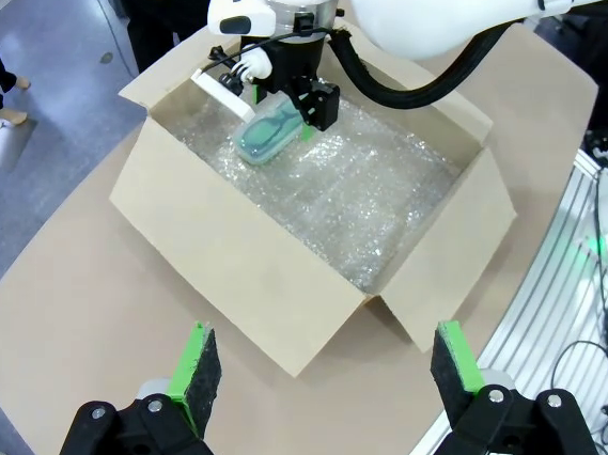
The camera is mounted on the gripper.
> Estimate how far from the lens the spot at (200, 272) is.
Options: 26 cm | 44 cm | 15 cm | 75 cm
44 cm
> Which lies at the greater depth: the spot at (515, 306) or the spot at (56, 304)?
Options: the spot at (56, 304) | the spot at (515, 306)
the spot at (515, 306)
> Estimate the distance between the camera and the spot at (417, 437).
Options: 71 cm | 43 cm | 26 cm | 15 cm
43 cm
> So how far away from us is the spot at (200, 288) in this picture?
Options: 45 cm | 82 cm
45 cm
> the spot at (73, 245) further than 30 cm from cam
Options: Yes | No
Yes
> Estimate, in the real 3D scene, the distance from the spot at (417, 437) to the spot at (515, 306).
Options: 57 cm | 21 cm | 93 cm | 34 cm
34 cm
> From where this photo was taken, how far away is the spot at (339, 188)?
Options: 52 cm | 151 cm | 89 cm
52 cm
